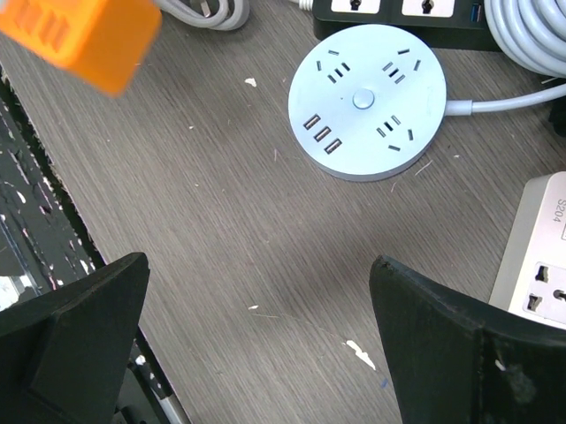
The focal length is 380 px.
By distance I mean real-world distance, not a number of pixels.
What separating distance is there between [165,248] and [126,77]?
0.565 feet

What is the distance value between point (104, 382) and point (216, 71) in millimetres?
271

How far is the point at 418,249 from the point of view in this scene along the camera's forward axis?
0.957 feet

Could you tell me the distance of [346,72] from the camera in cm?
27.4

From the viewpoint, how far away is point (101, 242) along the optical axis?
327mm

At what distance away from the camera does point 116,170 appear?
1.076 ft

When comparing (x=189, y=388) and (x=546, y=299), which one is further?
(x=189, y=388)

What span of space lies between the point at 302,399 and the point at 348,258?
0.381ft

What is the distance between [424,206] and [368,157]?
0.06 m

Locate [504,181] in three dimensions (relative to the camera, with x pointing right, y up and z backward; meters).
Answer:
(0.161, 0.022, -0.286)

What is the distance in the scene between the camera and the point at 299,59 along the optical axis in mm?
311

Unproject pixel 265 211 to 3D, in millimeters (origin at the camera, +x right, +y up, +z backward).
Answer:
(-14, 0, -309)

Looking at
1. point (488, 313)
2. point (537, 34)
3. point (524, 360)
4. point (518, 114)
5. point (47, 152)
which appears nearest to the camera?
point (524, 360)

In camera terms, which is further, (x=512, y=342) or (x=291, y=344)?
(x=291, y=344)

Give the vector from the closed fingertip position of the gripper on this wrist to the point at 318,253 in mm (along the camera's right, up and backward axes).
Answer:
(38, -12, -153)

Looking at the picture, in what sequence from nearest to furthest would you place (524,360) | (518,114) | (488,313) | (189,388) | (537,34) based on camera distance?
(524,360) → (488,313) → (537,34) → (518,114) → (189,388)

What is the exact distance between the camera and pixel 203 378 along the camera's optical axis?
0.31m

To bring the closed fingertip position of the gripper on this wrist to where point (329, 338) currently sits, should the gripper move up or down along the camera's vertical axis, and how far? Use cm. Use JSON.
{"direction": "down", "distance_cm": 7.8}

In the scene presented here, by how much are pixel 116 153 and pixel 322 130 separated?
182 mm

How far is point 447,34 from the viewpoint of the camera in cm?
27.6

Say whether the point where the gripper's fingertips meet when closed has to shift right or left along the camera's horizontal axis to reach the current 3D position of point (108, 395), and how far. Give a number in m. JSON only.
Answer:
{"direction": "left", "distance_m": 0.041}

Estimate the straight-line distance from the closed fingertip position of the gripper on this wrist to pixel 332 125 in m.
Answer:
0.16

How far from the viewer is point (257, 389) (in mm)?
302

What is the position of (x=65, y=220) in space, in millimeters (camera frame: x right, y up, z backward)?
(-196, -7, -332)

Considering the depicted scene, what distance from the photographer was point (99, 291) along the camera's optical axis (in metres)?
0.10

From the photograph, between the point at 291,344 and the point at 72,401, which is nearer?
the point at 72,401
